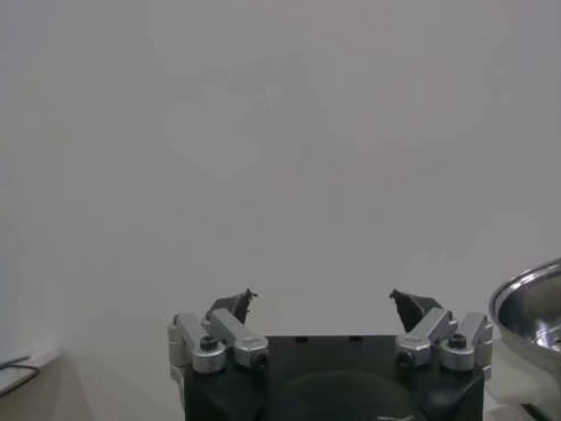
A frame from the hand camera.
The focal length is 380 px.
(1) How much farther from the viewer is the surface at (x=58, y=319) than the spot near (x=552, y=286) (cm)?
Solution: 24.7
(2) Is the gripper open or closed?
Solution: The gripper is open.
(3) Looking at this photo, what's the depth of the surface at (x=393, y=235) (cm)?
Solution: 59.1
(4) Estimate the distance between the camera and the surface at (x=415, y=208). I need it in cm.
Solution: 58.2
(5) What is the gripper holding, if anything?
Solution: Nothing
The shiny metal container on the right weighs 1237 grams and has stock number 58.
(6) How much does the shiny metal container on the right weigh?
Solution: It weighs 1237 grams.
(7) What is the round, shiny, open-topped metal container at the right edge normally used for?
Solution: It is normally used for holding things, such as food or liquid.
